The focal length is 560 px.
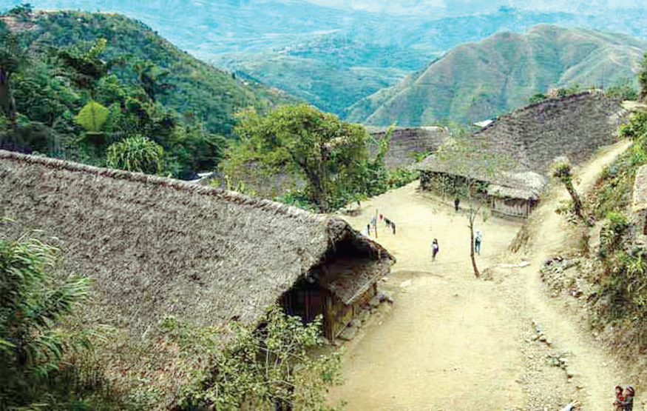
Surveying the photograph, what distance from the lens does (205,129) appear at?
5394 cm

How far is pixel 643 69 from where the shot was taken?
103 ft

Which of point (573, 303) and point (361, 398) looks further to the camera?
point (573, 303)

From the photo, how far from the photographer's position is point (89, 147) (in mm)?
27453

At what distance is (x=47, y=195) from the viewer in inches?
503

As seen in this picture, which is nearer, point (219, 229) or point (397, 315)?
point (219, 229)

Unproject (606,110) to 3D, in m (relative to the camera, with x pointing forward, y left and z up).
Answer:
(28.22, -14.39, 4.81)

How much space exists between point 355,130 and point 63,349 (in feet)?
51.5

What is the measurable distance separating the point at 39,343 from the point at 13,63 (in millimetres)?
24375

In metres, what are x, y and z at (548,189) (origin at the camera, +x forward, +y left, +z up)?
(24.36, -9.86, 0.68)

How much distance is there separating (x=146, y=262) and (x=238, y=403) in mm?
4599

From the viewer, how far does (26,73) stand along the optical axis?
31.5 meters

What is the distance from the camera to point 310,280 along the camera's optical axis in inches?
490

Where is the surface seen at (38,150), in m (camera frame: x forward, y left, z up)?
(26.89, 13.82, 2.65)

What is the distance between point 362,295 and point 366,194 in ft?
37.5

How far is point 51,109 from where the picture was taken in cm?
3133

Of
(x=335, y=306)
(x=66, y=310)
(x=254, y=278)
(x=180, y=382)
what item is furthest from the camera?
(x=335, y=306)

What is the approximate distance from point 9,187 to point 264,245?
6.78 meters

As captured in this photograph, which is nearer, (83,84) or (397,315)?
(397,315)

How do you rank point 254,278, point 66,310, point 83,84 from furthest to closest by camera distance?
point 83,84 → point 254,278 → point 66,310

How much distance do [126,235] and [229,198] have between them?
2.26m

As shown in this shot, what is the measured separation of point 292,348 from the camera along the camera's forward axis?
798cm

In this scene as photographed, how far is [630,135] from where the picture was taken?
21656 mm
